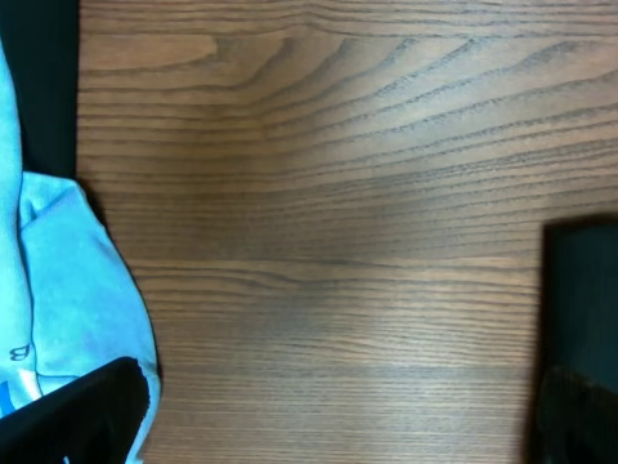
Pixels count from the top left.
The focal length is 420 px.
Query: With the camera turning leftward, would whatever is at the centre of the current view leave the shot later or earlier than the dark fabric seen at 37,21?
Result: earlier
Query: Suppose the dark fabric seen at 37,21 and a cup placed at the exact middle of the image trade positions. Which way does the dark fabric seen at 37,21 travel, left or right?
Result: right
